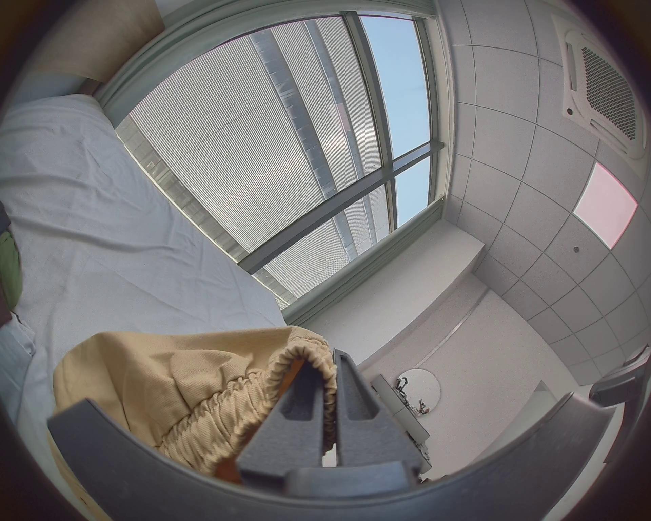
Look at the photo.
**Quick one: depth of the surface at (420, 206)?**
About 2.33 m.

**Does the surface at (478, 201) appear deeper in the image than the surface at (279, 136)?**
Yes.

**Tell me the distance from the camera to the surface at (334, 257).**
About 1.93 m.

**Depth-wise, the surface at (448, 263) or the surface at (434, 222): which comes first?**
The surface at (448, 263).

